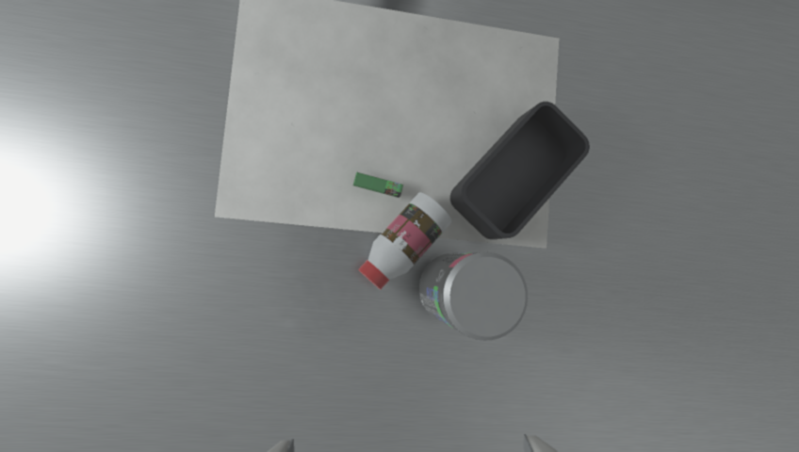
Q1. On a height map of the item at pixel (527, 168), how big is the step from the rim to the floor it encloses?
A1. approx. 39 millimetres

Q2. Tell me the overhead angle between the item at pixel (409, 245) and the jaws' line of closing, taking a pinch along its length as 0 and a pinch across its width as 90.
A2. approx. 46°

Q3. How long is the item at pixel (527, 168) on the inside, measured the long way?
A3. approx. 133 millimetres

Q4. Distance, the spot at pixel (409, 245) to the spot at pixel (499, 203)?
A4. approx. 124 millimetres

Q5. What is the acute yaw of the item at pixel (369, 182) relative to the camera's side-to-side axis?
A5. approx. 14°

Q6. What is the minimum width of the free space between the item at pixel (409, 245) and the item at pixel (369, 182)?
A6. approx. 12 millimetres

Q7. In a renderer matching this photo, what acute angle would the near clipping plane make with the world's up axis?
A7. approx. 80°

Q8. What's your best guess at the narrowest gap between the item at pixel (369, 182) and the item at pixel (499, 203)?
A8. approx. 53 millimetres

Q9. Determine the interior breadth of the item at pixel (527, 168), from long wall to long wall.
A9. approx. 66 millimetres

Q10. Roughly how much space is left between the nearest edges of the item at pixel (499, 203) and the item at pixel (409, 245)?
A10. approx. 20 millimetres

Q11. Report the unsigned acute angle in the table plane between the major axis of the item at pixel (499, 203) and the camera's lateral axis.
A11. approx. 47°

